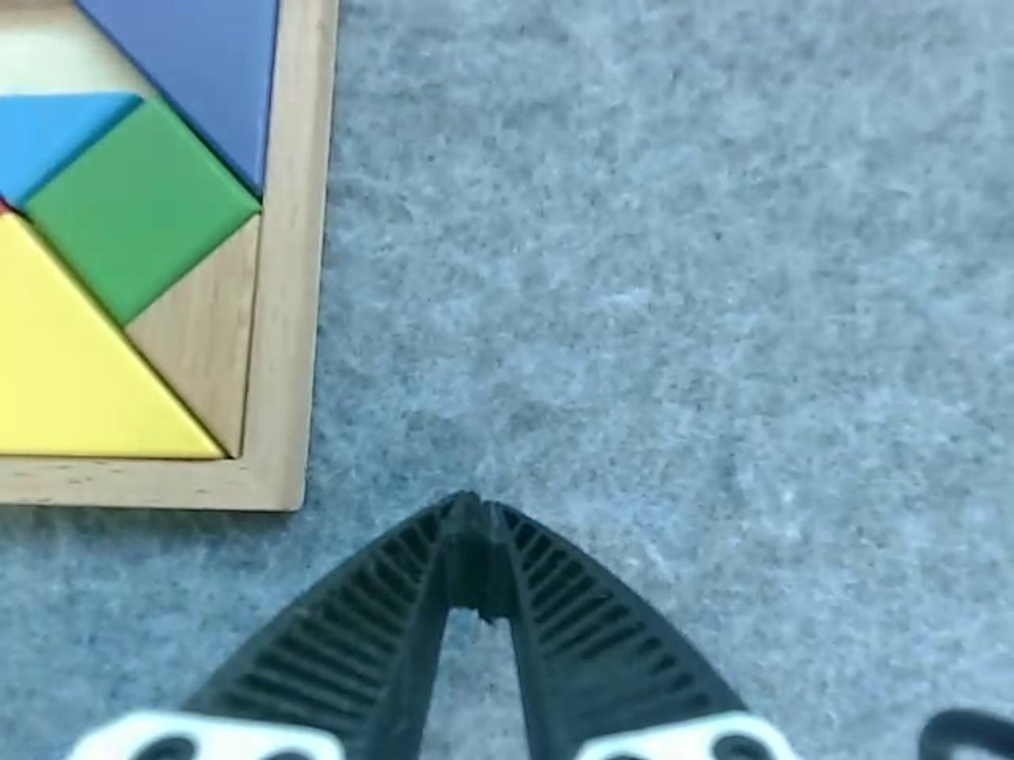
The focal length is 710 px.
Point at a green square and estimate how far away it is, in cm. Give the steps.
Pixel: (141, 206)
Edges: (69, 266), (205, 149)
Size in pixels = sqrt((205 - 69)^2 + (266 - 149)^2) = 179 px
True size ≈ 3.5 cm
Depth = focal length * true size / size in pixels = 710 * 3.5 / 179 = 13.9 cm
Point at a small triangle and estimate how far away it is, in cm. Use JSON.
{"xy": [197, 341], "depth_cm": 13.8}
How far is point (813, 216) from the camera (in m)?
0.145
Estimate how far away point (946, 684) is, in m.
0.130
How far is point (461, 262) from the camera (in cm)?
14.7
